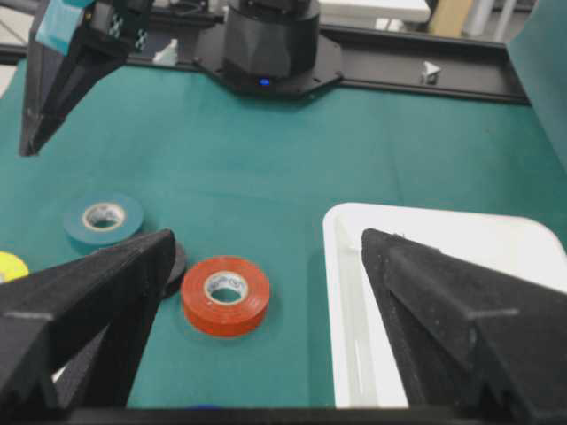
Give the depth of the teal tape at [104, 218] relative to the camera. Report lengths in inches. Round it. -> 21 inches
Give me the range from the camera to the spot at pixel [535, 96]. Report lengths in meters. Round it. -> 0.76 meters
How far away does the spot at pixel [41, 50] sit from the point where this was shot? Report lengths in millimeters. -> 407 millimeters
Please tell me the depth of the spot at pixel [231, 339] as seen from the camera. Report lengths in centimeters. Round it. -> 45 centimeters
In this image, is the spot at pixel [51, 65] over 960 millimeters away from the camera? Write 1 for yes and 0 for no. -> 0
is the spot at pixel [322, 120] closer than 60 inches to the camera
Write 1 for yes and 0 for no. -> 1
